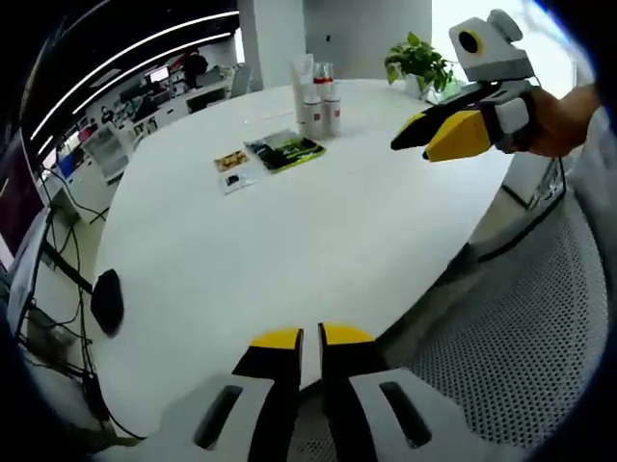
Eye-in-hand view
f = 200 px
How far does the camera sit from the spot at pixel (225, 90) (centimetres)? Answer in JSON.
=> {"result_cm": 194.2}
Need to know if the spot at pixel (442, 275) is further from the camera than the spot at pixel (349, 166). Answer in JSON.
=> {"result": false}
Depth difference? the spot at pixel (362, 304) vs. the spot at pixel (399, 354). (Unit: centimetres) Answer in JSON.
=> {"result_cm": 3.5}
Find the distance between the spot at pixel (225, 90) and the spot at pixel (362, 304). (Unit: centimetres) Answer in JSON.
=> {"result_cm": 278.0}
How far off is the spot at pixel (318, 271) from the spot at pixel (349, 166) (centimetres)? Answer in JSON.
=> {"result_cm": 20.3}
